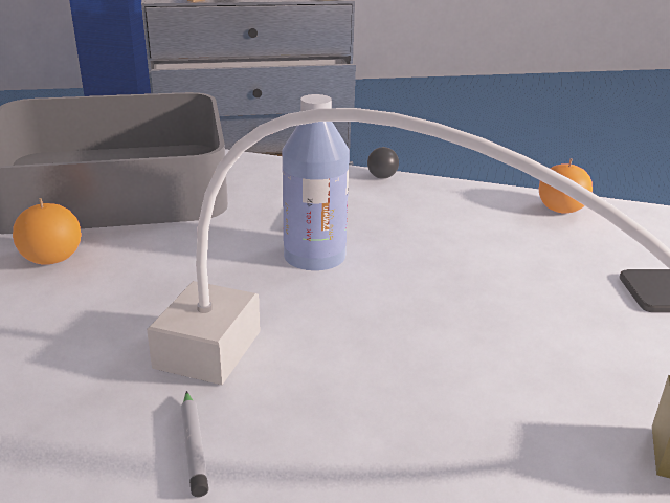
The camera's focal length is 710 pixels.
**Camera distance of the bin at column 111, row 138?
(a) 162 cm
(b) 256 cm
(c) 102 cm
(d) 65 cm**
(c)

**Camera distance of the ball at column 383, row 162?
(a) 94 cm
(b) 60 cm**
(a)

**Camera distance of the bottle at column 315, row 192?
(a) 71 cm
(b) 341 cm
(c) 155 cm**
(a)

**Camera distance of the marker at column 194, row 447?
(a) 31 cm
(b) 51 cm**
(b)

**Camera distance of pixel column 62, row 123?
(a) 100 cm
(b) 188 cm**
(a)

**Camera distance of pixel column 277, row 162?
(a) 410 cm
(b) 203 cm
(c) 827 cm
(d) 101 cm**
(d)

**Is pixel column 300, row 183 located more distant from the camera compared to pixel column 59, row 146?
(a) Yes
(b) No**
(b)

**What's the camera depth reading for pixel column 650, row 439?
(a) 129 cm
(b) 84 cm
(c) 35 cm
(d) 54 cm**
(d)

